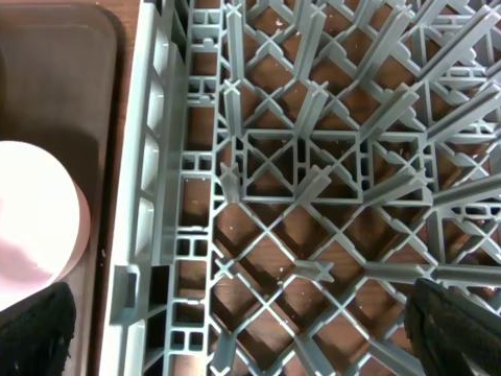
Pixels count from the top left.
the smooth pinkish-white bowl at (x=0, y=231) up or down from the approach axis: Down.
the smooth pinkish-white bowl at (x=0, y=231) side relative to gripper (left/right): Left.
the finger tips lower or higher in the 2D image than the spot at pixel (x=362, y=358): Higher.
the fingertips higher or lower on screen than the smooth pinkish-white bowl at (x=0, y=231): Lower.
